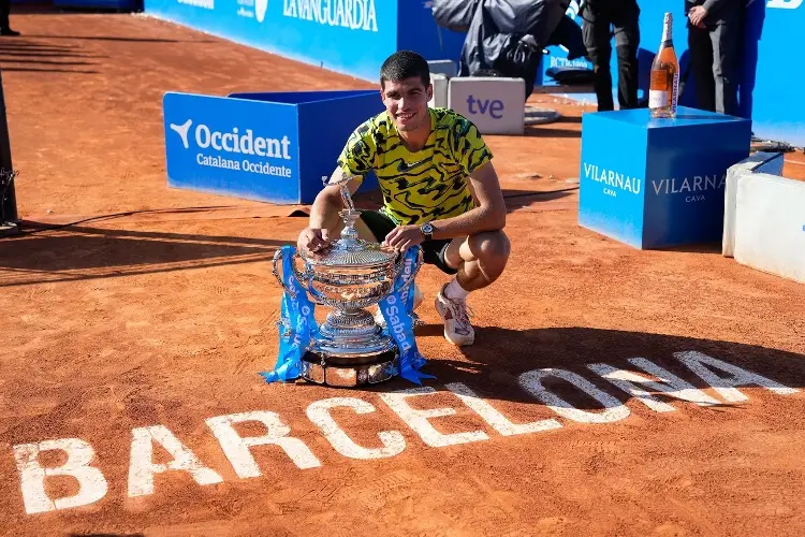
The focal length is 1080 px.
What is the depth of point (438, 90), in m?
12.039
